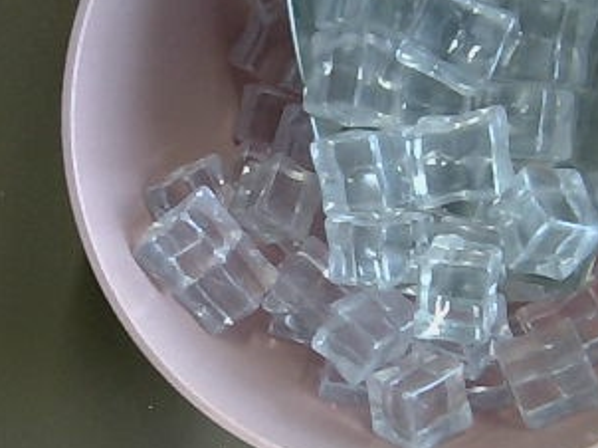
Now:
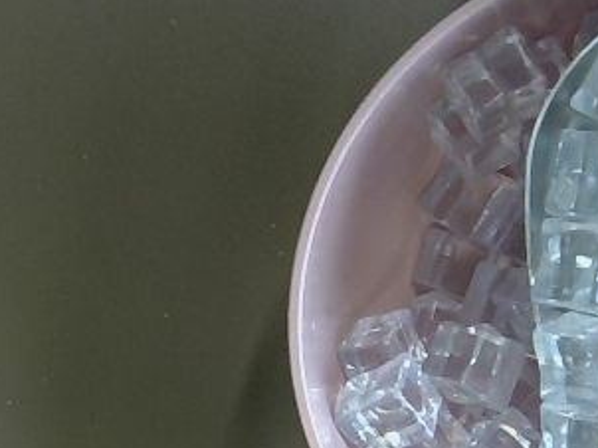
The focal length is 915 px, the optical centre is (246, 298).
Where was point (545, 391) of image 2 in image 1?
[328, 206]
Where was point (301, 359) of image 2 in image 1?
[79, 179]
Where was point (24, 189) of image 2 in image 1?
out of view
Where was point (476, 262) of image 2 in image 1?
[282, 107]
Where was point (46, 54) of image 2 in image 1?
out of view
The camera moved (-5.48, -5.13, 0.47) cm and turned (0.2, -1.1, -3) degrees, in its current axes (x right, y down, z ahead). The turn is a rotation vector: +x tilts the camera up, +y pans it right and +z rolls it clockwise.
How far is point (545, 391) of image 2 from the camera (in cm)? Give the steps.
Match in image 1: (328, 206)
Lens distortion: small
Without the rotation = (328, 206) rotated by (-0.2, 1.1, 3) degrees = (350, 214)
Shift in x = 350 - 545 = -195 px
Pixels from centre = 350 - 246 = 104 px
Depth = (focal length * move right - pixels from centre * move ahead) / shift = (915 * (-5.48) - 104 * 0.47) / (-195) = (-5014.2 - 48.88) / (-195) = -5063.08 / (-195) = 26.0 cm
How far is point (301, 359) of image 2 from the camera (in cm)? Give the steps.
Match in image 1: (79, 179)
Lens distortion: small
Without the rotation = (79, 179) rotated by (-0.2, 1.1, 3) degrees = (103, 175)
Shift in x = 103 - 301 = -198 px
Pixels from centre = 103 - 246 = -143 px
Depth = (focal length * move right - pixels from centre * move ahead) / shift = (915 * (-5.48) - (-143) * 0.47) / (-198) = (-5014.2 - (-67.21)) / (-198) = -4946.99 / (-198) = 25.0 cm
